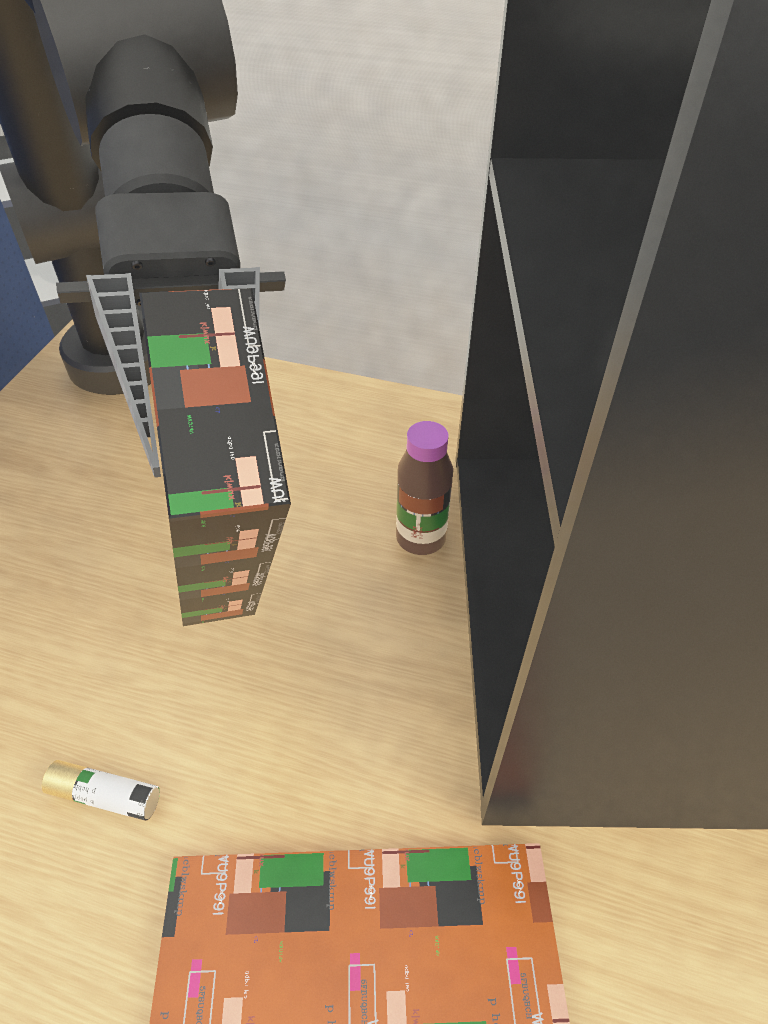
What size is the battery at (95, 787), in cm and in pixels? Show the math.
Real size ≈ 7.3 cm
Edges: (44, 774), (156, 804)
Size in the image = √((156 − 44)² + (804 − 774)²) = 116 px
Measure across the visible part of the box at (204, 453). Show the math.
Real size ≈ 3.9 cm
Edges: (161, 459), (279, 444)
Size in the image = √((279 − 161)² + (459 − 444)²) = 119 px
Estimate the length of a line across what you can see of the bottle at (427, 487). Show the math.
Real size ≈ 4.1 cm
Edges: (397, 487), (451, 488)
Size in the image = √((451 − 397)² + (488 − 487)²) = 54 px
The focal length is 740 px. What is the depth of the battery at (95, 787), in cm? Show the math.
Depth = focal length × real size ÷ size in the image = 740 × 7.3 ÷ 116 = 46.6 cm
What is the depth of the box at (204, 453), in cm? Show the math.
Depth = focal length × real size ÷ size in the image = 740 × 3.9 ÷ 119 = 24.3 cm
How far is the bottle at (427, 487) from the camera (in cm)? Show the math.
Depth = focal length × real size ÷ size in the image = 740 × 4.1 ÷ 54 = 56.2 cm
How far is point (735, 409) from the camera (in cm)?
20.7
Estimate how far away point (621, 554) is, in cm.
25.7
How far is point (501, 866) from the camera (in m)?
0.43
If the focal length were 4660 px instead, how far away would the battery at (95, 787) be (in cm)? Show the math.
Depth = focal length × real size ÷ size in the image = 4660 × 7.3 ÷ 116 = 293.3 cm
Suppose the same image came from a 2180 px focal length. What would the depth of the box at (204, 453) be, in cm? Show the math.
Depth = focal length × real size ÷ size in the image = 2180 × 3.9 ÷ 119 = 71.4 cm
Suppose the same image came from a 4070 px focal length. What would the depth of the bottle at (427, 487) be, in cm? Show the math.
Depth = focal length × real size ÷ size in the image = 4070 × 4.1 ÷ 54 = 309.0 cm
